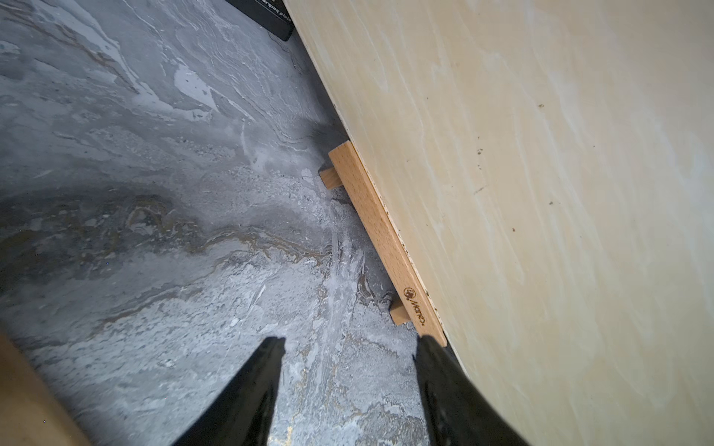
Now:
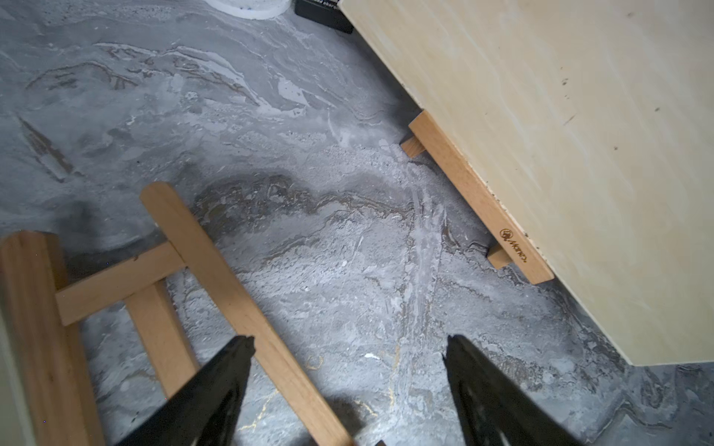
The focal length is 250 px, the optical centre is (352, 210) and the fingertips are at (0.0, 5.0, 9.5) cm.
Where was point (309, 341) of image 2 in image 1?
[159, 443]
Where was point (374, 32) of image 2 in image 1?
[314, 40]
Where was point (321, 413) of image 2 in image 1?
out of view
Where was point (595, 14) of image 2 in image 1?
[512, 96]
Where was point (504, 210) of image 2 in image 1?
[411, 265]
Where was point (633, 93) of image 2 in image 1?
[532, 180]
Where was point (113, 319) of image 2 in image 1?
out of view
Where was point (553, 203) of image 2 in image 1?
[455, 268]
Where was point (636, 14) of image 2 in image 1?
[545, 106]
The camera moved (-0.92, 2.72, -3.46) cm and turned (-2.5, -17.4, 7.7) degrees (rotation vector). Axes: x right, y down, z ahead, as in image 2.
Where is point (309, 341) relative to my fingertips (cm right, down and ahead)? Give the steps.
In image 1: (159, 443)
Lens distortion: small
Without the rotation = (159, 443) rotated by (2.5, 17.4, -7.7) degrees = (289, 408)
Parallax in y = 408 - 341 = 67 px
Pixels from centre = 408 - 210 = 198 px
Depth = (focal length * move down - pixels from centre * move ahead) / parallax = (250 * 2.72 - 198 * (-3.46)) / 67 = (680 - (-685.08)) / 67 = 1365.08 / 67 = 20.4 cm
Right of the camera ~ -3.5 cm
Down from the camera ~ 9.9 cm
Offset = (right, down, depth) - fingertips = (-3.5, 9.9, 20.4) - (0.0, 5.0, 9.5) = (-3.5, 4.9, 10.9) cm
Between the fingers? no
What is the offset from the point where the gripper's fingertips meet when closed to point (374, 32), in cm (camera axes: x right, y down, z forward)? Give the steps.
In image 1: (314, 40)
Lens distortion: small
Without the rotation = (314, 40) rotated by (2.5, 17.4, -7.7) degrees = (367, 28)
Parallax in x = 367 - 374 = -7 px, too small to triangulate
Depth by eye ~ 23.4 cm
Right of the camera ~ 2.1 cm
Down from the camera ~ -15.6 cm
Offset = (right, down, depth) - fingertips = (2.1, -15.6, 23.4) - (0.0, 5.0, 9.5) = (2.1, -20.6, 13.9) cm
Between the fingers? no
